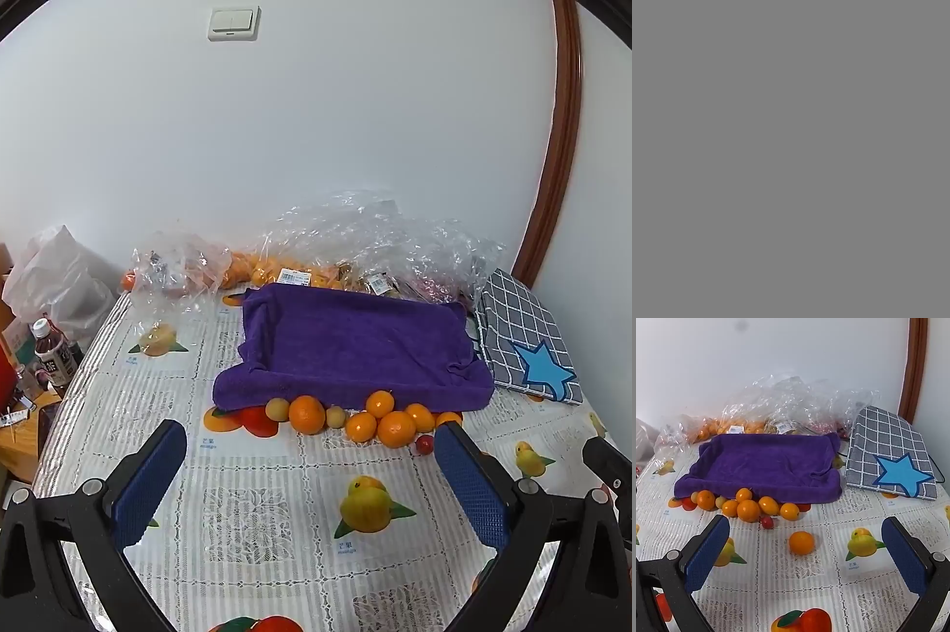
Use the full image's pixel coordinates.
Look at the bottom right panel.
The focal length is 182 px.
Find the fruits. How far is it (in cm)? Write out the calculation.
Pixel: (749, 504)
Endpoints: (736, 510), (761, 510)
Span in the image = 761 - 736 = 25 px
Real span ~ 4.3 cm
Distance = focal length * real span / span in the image = 182 * 4.3 / 25 = 31.3 cm
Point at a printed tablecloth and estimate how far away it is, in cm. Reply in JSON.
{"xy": [802, 582], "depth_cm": 23.1}
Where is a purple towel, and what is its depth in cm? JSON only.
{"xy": [767, 465], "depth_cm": 44.8}
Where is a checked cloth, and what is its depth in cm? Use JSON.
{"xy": [887, 447], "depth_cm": 47.1}
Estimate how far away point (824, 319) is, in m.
0.461
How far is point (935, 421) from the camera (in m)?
0.510
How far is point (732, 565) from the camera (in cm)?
24.5
